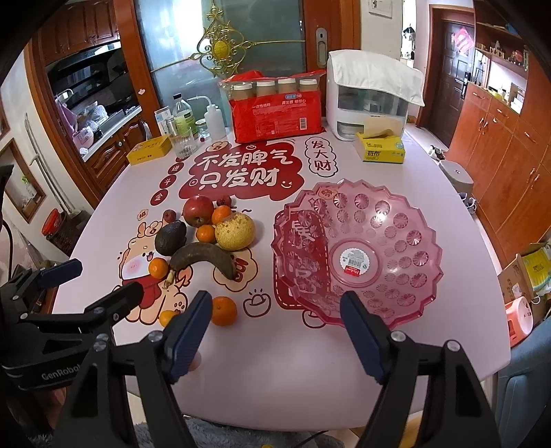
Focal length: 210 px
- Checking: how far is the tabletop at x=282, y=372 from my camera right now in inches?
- about 9.9 inches
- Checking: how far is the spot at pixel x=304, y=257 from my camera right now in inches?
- about 12.8 inches
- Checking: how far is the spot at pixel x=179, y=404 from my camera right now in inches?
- about 8.6 inches
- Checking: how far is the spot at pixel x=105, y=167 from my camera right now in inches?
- about 45.1 inches
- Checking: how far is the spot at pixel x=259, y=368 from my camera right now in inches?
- about 10.1 inches
